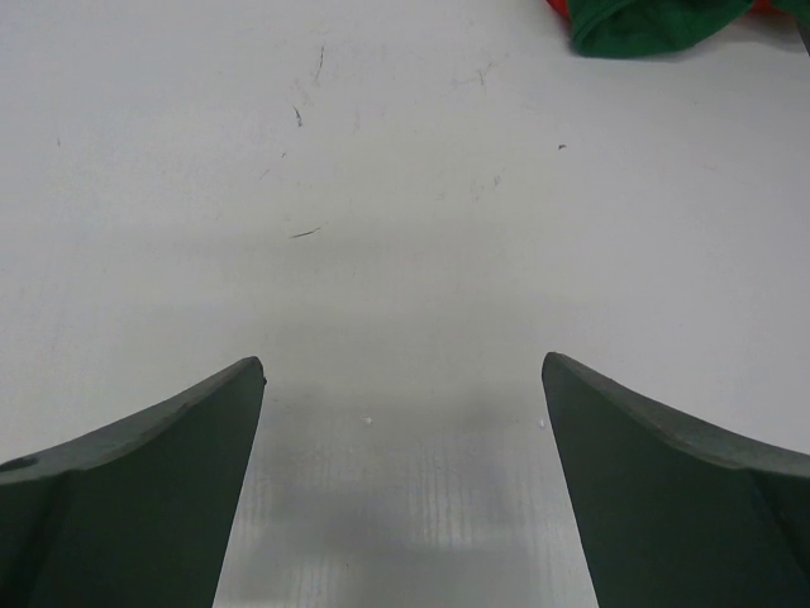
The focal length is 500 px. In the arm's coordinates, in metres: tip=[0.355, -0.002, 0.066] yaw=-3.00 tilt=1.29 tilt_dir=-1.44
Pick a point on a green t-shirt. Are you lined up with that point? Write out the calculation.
Green t-shirt: pixel (646, 25)
Where the gripper would land, going straight down: (399, 407)
Error right in the image ≈ 0.129 m
Error up in the image ≈ 0.200 m
Image right, in the arm's axes = (cos(yaw), sin(yaw)) = (cos(-3.00), sin(-3.00)) = (-0.990, -0.141)
Image up, in the arm's axes = (-sin(yaw), cos(yaw)) = (0.141, -0.990)
Move = error right × image right + error up × image up = 0.129 × (-0.990, -0.141) + 0.200 × (0.141, -0.990) = (-0.100, -0.216) m
New position = tip + move = (0.355, -0.002) + (-0.100, -0.216) = (0.255, -0.218) m
Length of the move = √((-0.100)² + (-0.216)²) = 0.238 m
Lined up (within 0.02 m)? 0.238 ≥ 0.02, so no
